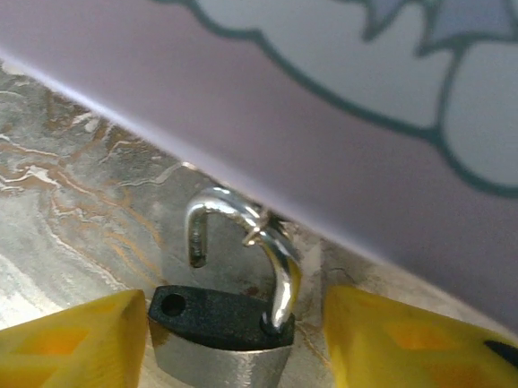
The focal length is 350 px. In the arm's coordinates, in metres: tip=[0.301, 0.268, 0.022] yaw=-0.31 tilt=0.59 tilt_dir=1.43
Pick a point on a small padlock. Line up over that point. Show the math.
Small padlock: at (218, 340)
Going straight down, the gripper lands at: (236, 305)
Gap right in the image: about -0.003 m
Gap up in the image: about -0.004 m
Image right, in the arm's axes = (cos(yaw), sin(yaw)) = (cos(-0.31), sin(-0.31)) = (0.952, -0.305)
Image up, in the arm's axes = (-sin(yaw), cos(yaw)) = (0.305, 0.952)
Move = gap right * image right + gap up * image up = -0.003 * (0.952, -0.305) + (-0.004) * (0.305, 0.952) = (-0.004, -0.003) m
Goal = tip + move = (0.301, 0.268) + (-0.004, -0.003) = (0.297, 0.265) m
Length of the move = sqrt((-0.004)^2 + (-0.003)^2) = 0.005 m
Lined up before moving (within 0.02 m)? 0.005 < 0.02, so yes
